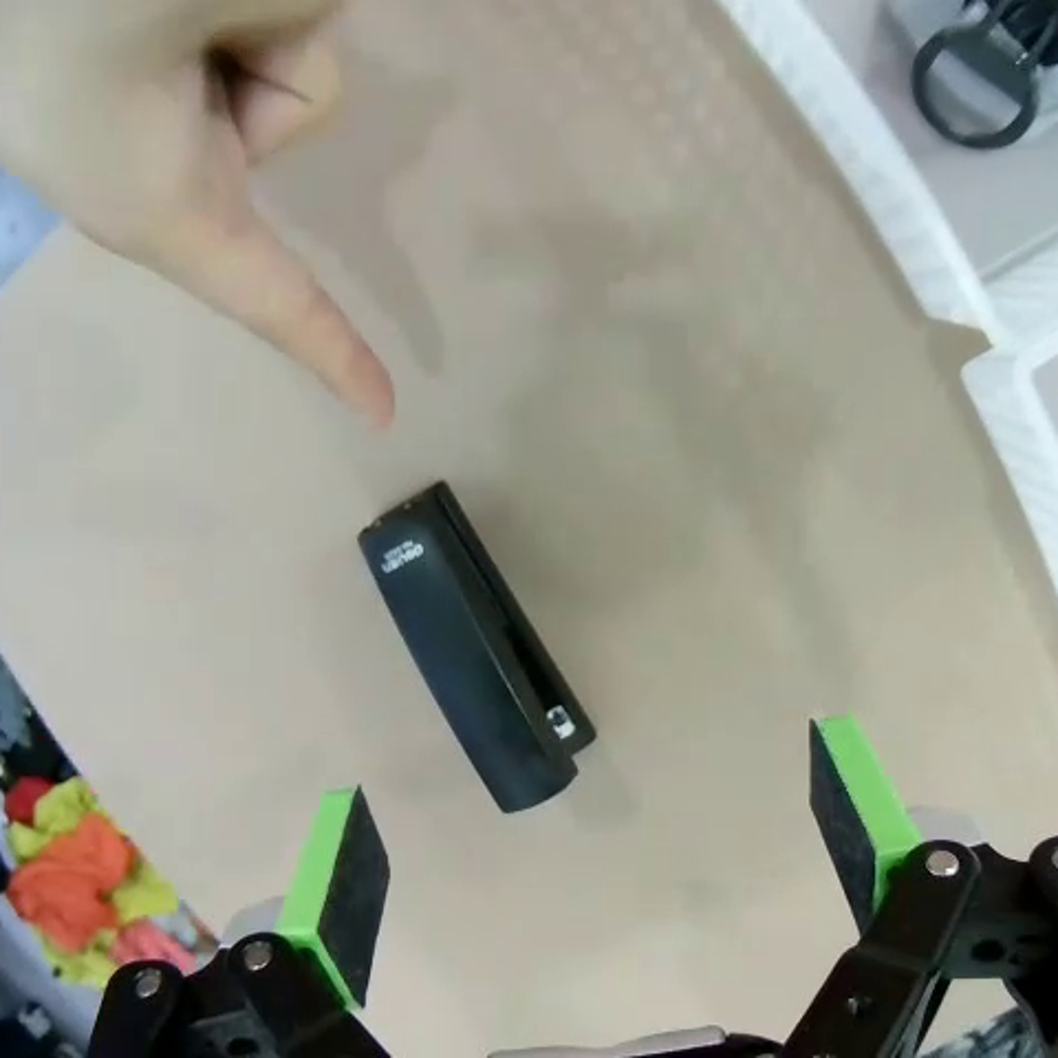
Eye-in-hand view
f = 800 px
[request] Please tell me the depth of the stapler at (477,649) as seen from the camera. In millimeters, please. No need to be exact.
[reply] ~254 mm
